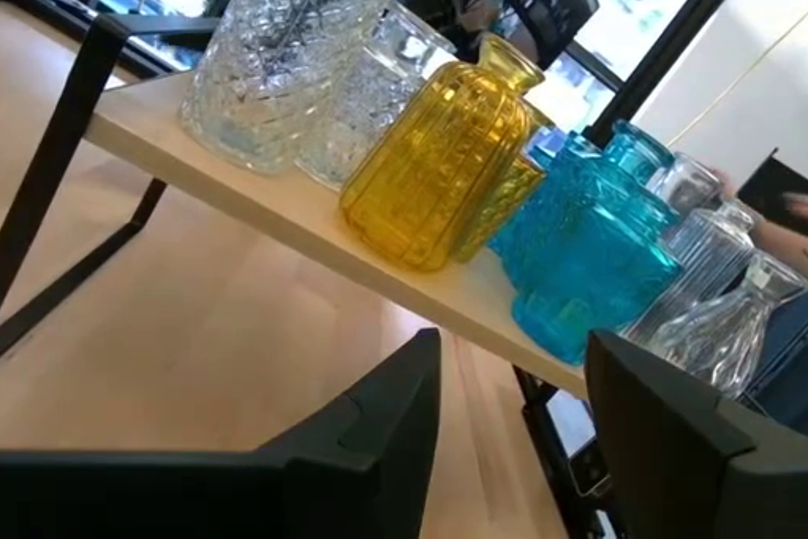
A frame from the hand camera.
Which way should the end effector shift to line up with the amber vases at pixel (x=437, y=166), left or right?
left

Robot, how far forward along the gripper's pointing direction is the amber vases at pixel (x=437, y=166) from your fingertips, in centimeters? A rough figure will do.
15 centimeters

